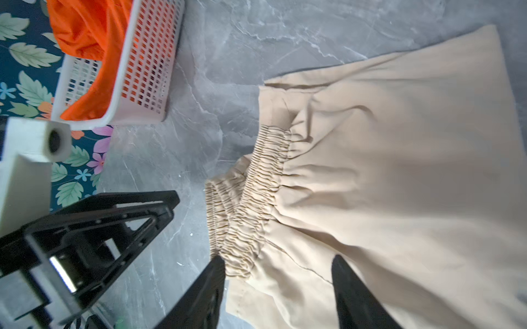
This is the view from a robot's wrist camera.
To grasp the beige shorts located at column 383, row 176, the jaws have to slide right.
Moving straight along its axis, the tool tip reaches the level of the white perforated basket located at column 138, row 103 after 11.1 inches.
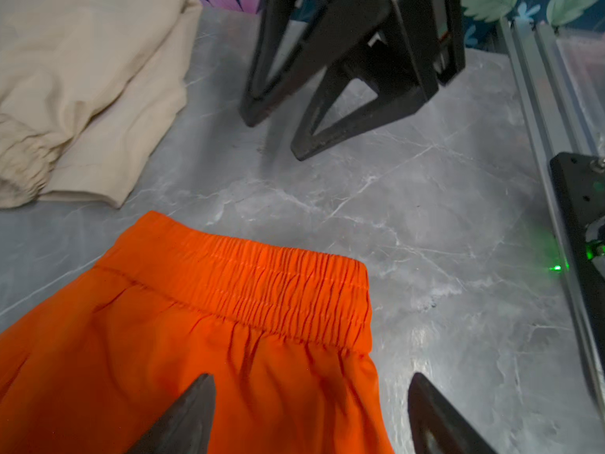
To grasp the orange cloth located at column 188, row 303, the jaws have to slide left.
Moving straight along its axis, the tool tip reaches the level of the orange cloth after 2.4 inches.
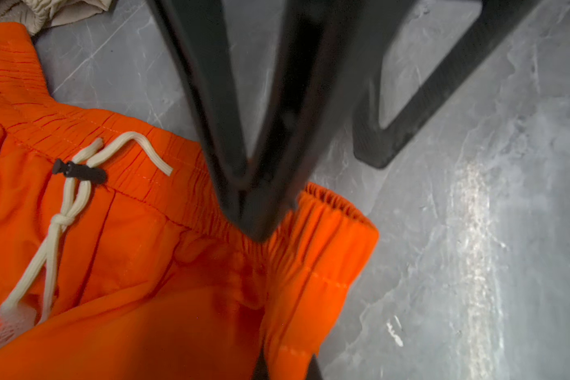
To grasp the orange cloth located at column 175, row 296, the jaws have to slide left.
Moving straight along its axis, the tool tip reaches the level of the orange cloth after 2.0 inches.
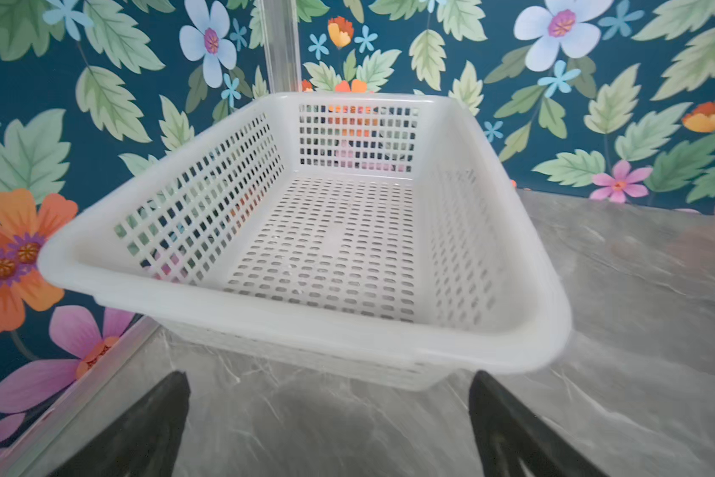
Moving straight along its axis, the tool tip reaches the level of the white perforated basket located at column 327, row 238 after 8.4 inches.
